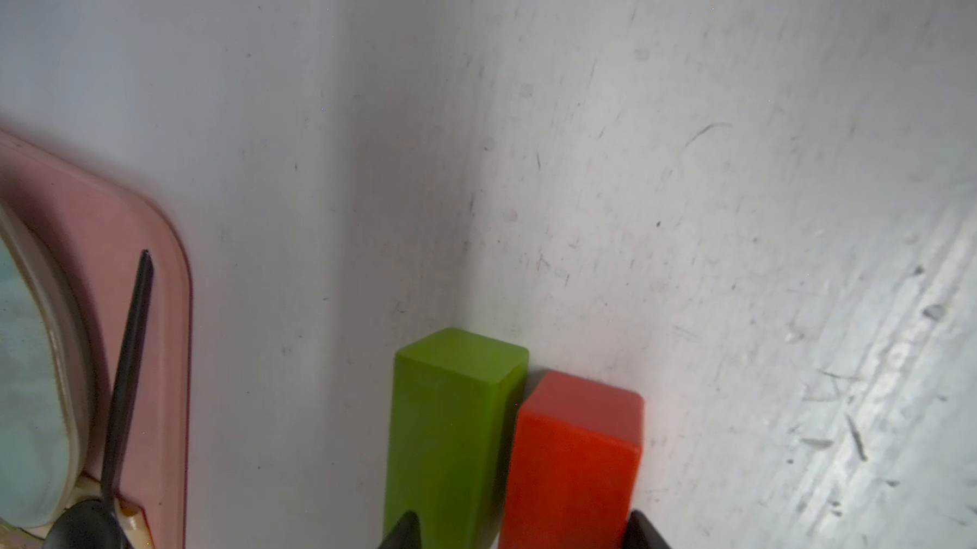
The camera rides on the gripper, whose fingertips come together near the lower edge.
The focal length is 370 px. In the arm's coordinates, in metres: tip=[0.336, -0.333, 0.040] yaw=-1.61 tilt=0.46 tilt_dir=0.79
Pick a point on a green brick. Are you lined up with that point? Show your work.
Green brick: pixel (458, 384)
Spot straight below the gripper: (520, 526)
Offset right in the image ≈ -0.015 m
Offset up in the image ≈ 0.035 m
Image right, in the arm's axes = (cos(yaw), sin(yaw)) = (cos(-1.61), sin(-1.61)) = (-0.039, -0.999)
Image up, in the arm's axes = (-sin(yaw), cos(yaw)) = (0.999, -0.039)
Move = offset right × image right + offset up × image up = -0.015 × (-0.039, -0.999) + 0.035 × (0.999, -0.039) = (0.036, 0.014) m
New position = tip + move = (0.336, -0.333) + (0.036, 0.014) = (0.372, -0.319) m
Length of the move = √(0.036² + 0.014²) = 0.039 m
Lined up (within 0.02 m)? 0.039 ≥ 0.02, so no
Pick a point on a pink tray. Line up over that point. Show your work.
Pink tray: pixel (96, 225)
Spot straight below the gripper: (520, 526)
Offset right in the image ≈ -0.222 m
Offset up in the image ≈ 0.079 m
Image right, in the arm's axes = (cos(yaw), sin(yaw)) = (cos(-1.61), sin(-1.61)) = (-0.039, -0.999)
Image up, in the arm's axes = (-sin(yaw), cos(yaw)) = (0.999, -0.039)
Move = offset right × image right + offset up × image up = -0.222 × (-0.039, -0.999) + 0.079 × (0.999, -0.039) = (0.088, 0.219) m
New position = tip + move = (0.336, -0.333) + (0.088, 0.219) = (0.424, -0.114) m
Length of the move = √(0.088² + 0.219²) = 0.236 m
Lined up before the move (within 0.02 m)? 0.236 ≥ 0.02, so no
